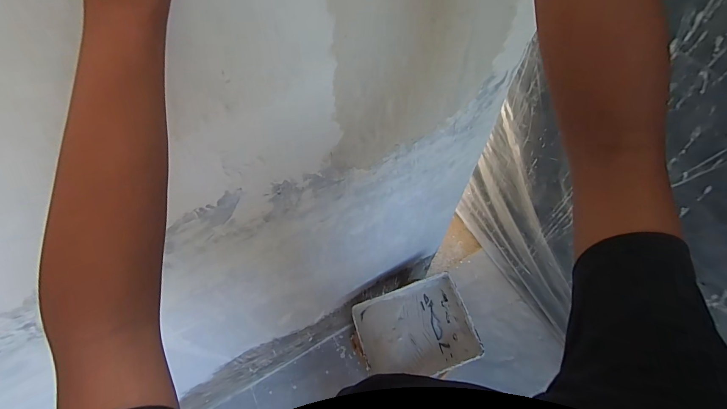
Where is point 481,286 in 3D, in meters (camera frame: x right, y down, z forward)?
(0.544, 0.381, 1.541)

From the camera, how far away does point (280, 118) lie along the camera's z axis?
1.387 feet

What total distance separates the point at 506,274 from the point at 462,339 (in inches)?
23.58

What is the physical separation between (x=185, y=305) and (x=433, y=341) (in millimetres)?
733

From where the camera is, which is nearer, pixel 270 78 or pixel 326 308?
pixel 270 78

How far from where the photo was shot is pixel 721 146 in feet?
1.600

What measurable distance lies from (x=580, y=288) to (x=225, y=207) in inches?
17.53

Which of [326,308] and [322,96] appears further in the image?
[326,308]

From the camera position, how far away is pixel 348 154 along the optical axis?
548 millimetres

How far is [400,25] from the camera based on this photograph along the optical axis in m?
0.412

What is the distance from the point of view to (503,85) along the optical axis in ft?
2.048

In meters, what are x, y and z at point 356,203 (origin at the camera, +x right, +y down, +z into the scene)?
(-0.014, -0.003, 0.680)

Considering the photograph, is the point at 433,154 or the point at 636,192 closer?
the point at 636,192

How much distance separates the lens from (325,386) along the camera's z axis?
1361mm

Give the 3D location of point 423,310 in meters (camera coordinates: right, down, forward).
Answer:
(0.199, 0.352, 1.100)

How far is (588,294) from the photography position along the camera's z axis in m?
0.253

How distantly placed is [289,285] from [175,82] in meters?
0.592

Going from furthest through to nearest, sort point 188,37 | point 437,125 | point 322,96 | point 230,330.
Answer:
1. point 230,330
2. point 437,125
3. point 322,96
4. point 188,37

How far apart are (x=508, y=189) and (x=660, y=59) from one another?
0.945m

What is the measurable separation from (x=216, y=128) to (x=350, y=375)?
1268mm

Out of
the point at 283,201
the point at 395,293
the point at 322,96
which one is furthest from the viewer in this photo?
the point at 395,293

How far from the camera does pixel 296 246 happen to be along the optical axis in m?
0.690

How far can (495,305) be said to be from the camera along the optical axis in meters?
1.492
